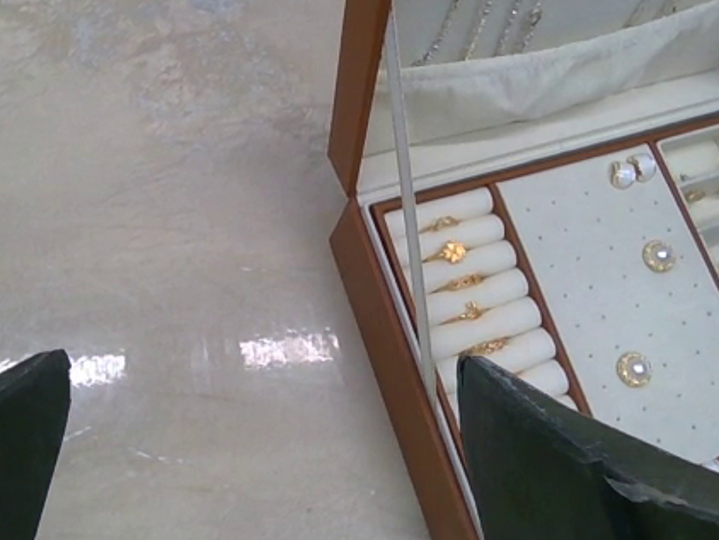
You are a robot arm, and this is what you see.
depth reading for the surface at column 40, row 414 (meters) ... 0.125
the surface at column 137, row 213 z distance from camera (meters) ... 0.343
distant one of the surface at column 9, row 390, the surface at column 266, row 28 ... surface at column 266, row 28
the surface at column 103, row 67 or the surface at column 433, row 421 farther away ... surface at column 103, row 67
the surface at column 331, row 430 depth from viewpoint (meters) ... 0.336
